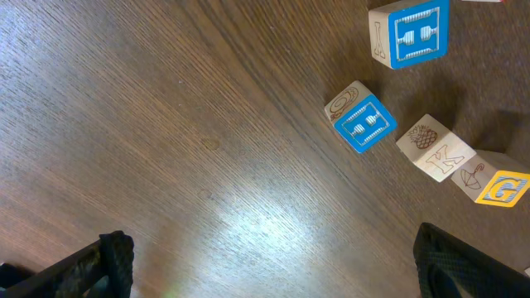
Prompt: Relative to the plain wooden block at (435, 149), is steering to the right a move toward or away from it?
Response: toward

Prompt: If the gripper must move away from the plain wooden block at (435, 149), should it shift right or left in this view?
Response: left

